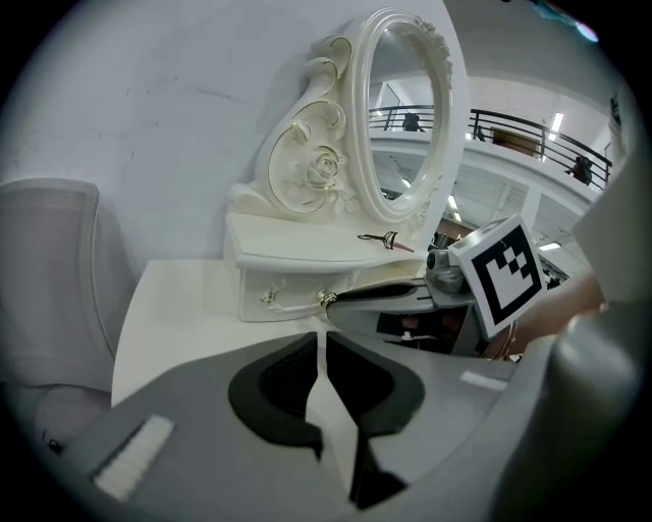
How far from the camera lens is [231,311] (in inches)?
6.24

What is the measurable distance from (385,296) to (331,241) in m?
0.103

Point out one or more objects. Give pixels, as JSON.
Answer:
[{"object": "oval mirror", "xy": [406, 112]}]

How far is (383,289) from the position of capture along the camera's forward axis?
0.171 meters

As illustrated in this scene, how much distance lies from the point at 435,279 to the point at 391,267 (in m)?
0.402

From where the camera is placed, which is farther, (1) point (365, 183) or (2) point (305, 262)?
(1) point (365, 183)

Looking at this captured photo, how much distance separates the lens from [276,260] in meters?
0.117

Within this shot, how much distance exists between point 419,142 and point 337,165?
3660 mm

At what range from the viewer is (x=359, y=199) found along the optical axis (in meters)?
0.311

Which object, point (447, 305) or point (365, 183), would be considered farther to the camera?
point (365, 183)

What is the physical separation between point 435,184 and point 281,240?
0.653 m

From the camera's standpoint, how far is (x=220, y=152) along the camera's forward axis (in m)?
0.168

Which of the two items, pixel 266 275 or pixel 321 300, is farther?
pixel 321 300

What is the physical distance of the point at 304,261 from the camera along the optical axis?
129 mm

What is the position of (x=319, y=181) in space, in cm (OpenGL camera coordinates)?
(-0.6, 11.8, -22.1)

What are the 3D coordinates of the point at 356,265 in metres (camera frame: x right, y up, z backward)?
(0.037, -0.007, -0.169)

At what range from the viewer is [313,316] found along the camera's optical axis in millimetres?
195

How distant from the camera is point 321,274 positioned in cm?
16.5
